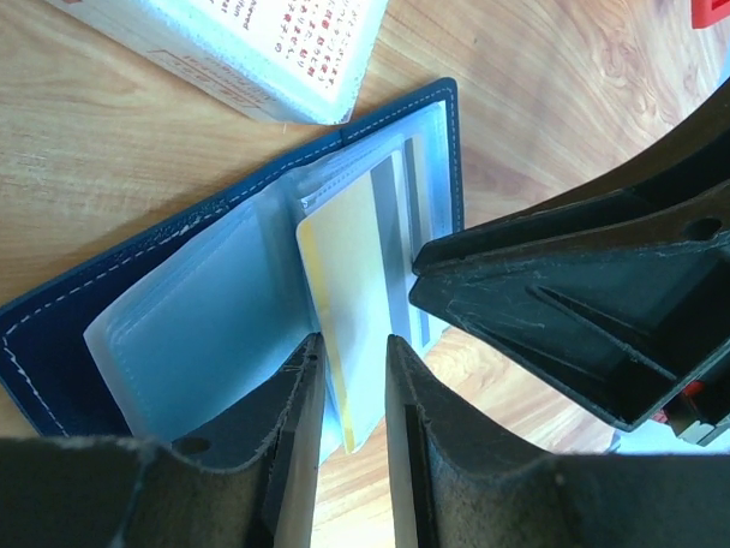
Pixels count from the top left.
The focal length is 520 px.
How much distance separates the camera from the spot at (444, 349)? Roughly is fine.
244 mm.
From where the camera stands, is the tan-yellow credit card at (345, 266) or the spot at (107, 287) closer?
The spot at (107, 287).
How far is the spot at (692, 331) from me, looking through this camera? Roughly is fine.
147 mm.
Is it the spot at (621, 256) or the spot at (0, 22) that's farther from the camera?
The spot at (621, 256).
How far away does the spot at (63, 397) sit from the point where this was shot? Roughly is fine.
105 mm.
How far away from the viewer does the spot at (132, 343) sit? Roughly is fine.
107 mm.
